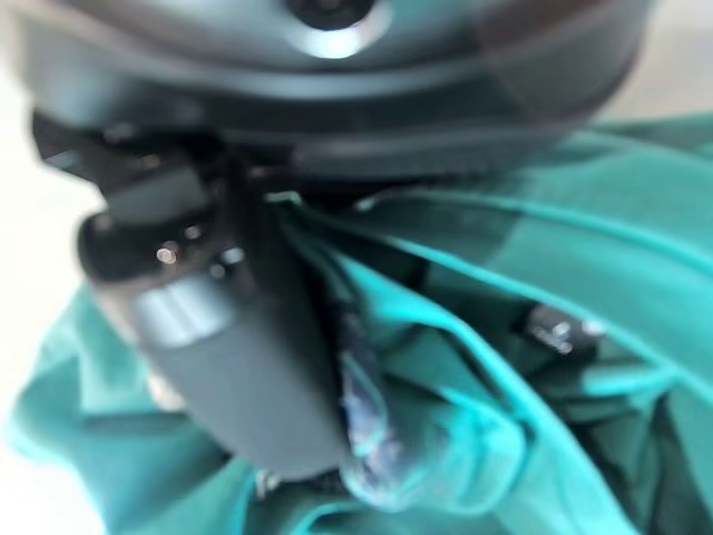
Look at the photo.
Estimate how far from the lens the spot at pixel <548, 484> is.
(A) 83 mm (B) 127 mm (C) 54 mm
(A) 83 mm
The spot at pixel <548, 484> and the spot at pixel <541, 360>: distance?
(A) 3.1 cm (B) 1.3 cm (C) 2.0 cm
(A) 3.1 cm
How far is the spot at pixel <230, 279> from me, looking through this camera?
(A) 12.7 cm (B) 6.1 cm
(B) 6.1 cm
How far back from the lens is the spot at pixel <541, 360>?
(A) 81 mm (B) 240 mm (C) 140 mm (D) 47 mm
(A) 81 mm
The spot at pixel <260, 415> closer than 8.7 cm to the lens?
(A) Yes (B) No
(A) Yes
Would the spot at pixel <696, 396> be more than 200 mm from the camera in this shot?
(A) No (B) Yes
(A) No
